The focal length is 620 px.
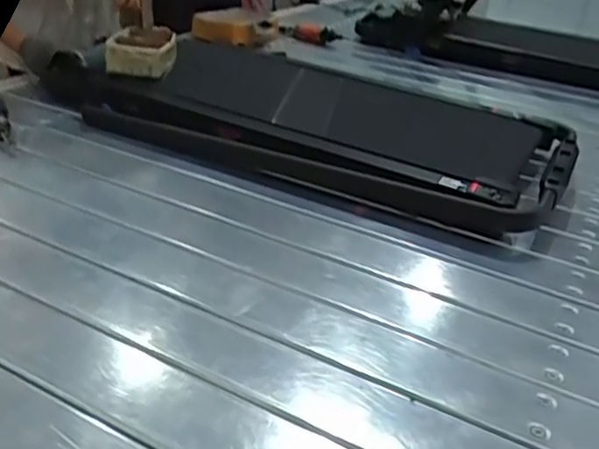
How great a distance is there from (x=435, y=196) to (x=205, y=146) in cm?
46.6

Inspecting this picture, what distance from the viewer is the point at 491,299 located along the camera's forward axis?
86.9 cm

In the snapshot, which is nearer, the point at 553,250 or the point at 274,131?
the point at 553,250

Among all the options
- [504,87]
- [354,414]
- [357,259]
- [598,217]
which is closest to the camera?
[354,414]

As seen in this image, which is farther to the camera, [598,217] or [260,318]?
[598,217]

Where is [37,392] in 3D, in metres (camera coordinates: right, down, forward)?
(-0.271, 0.173, 0.637)

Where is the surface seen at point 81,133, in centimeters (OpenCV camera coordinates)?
(-44.6, -18.5, 125.8)

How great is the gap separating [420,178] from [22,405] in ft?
2.28

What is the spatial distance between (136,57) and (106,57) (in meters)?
0.07

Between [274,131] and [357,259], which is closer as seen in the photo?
[357,259]

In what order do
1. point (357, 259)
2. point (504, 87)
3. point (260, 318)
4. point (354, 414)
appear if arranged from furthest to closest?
point (504, 87), point (357, 259), point (260, 318), point (354, 414)

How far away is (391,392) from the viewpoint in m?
0.68

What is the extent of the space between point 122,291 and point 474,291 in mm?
486

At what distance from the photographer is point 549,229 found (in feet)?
3.40

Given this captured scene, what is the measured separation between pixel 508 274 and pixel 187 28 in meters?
1.65

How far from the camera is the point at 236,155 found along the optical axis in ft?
3.89

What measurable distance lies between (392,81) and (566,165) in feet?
3.56

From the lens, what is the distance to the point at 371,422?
2.109 ft

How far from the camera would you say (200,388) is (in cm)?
65.9

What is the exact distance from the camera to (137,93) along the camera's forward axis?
1360 millimetres

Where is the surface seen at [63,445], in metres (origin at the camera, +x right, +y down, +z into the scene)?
(-0.223, 0.208, 0.583)

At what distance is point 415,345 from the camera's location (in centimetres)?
75.5

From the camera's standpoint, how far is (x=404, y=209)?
3.491 feet
